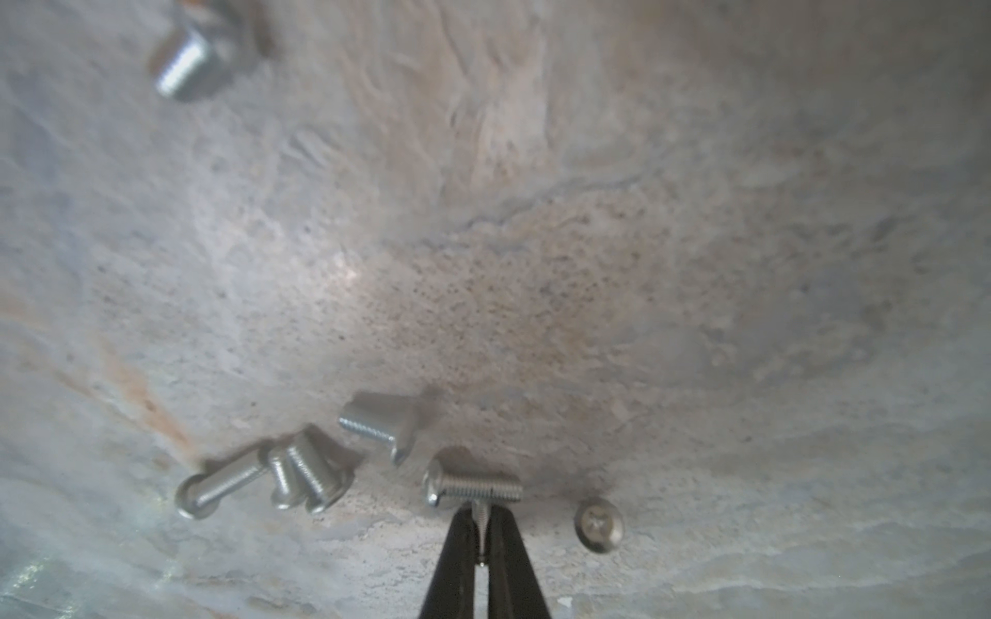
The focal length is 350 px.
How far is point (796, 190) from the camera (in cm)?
5.4
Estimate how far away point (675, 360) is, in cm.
7.0
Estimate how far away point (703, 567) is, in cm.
10.7
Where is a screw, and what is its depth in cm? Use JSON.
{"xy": [201, 493], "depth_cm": 8.1}
